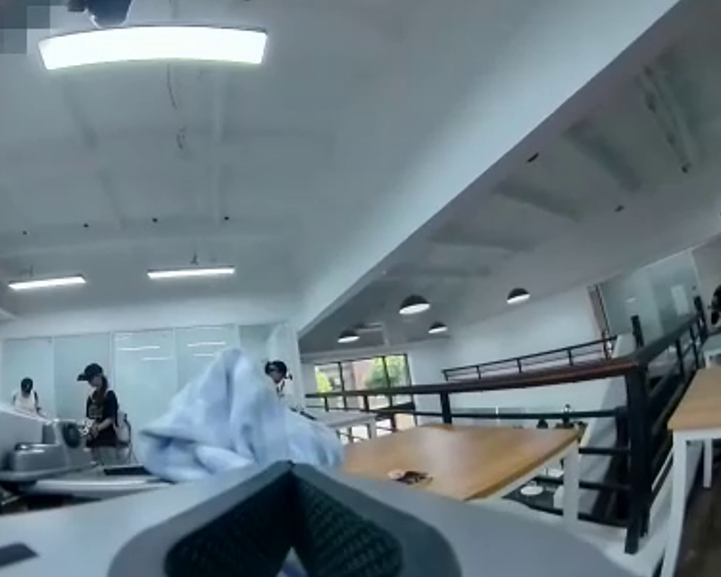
point (220,197) z-depth - 3.66 m
which nearer point (127,97) vs point (473,235) - point (127,97)
measured distance point (127,97) to point (125,310) - 3.52 m
point (195,195) or point (220,337) nearer camera - point (195,195)
more distant of point (529,281) / point (125,310) - point (529,281)
